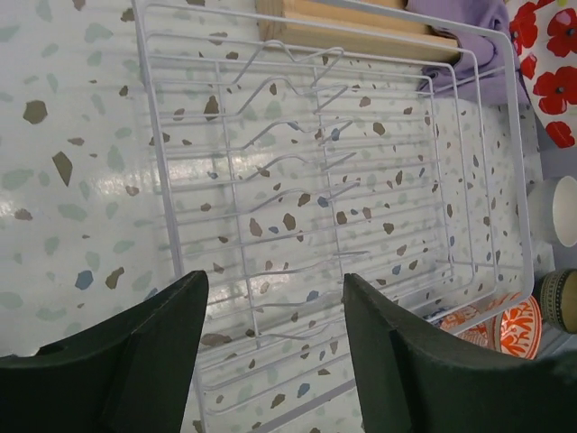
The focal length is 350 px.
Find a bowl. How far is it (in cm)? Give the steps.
Position in the image: (552, 198)
Endpoints: (552, 179), (552, 243)
Size in pixels = 243 - 179 = 64 px
Actual size ≈ 10.9 cm
Depth = focal length × actual size / size in pixels = 350 × 10.9 / 64 = 59.6 cm
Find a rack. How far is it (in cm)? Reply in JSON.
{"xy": [309, 170], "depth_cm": 39.5}
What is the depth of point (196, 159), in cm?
33.0
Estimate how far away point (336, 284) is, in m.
0.413
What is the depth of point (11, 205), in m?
0.259
